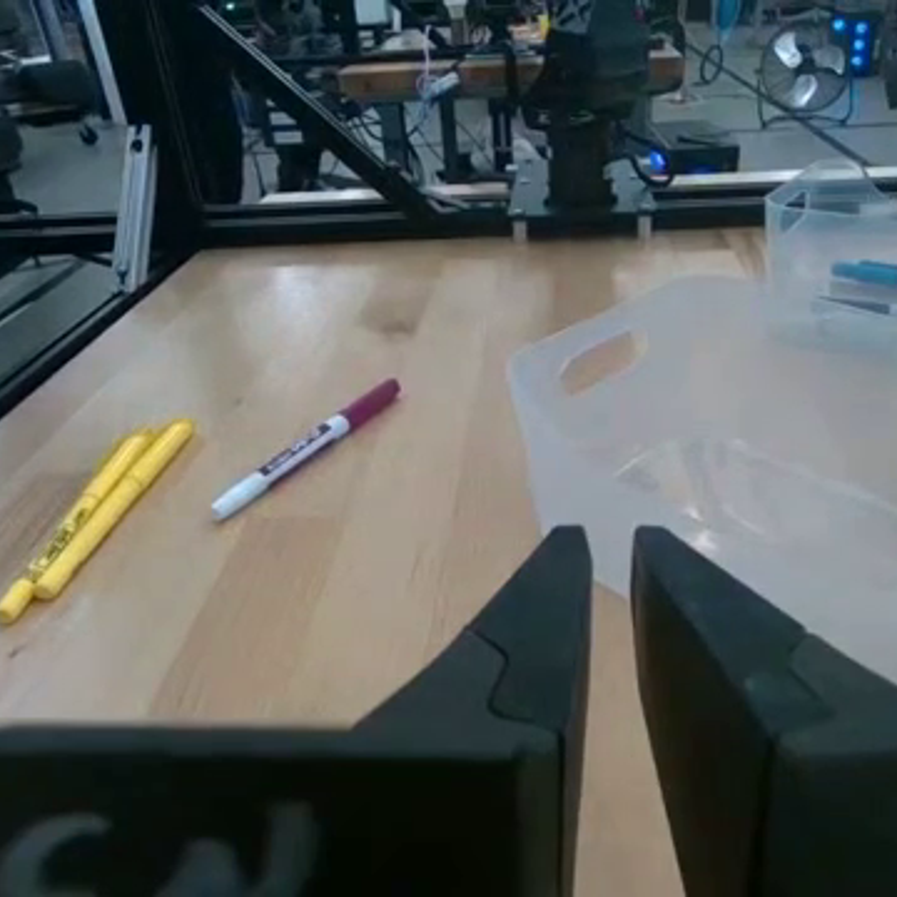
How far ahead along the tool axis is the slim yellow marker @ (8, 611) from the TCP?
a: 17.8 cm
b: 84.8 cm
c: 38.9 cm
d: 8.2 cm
a

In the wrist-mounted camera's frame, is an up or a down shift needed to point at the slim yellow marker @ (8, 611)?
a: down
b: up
a

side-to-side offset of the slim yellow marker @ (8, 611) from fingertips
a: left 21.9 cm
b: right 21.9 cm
a

